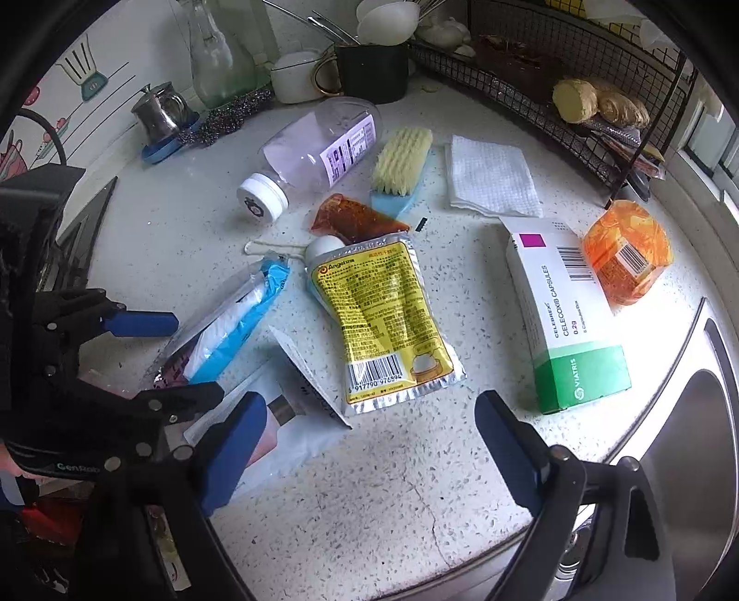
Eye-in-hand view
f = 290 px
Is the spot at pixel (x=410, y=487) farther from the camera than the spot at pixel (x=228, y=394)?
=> no
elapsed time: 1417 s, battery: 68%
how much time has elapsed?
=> 1417 s
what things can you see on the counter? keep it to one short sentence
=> there's a clear bottle, a scrubbing brush, a folded white cloth, a medicine box and several packets.
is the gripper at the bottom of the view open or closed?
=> it's open
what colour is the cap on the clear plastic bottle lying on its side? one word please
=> white
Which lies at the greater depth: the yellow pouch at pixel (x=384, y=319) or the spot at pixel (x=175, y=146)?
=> spot at pixel (x=175, y=146)
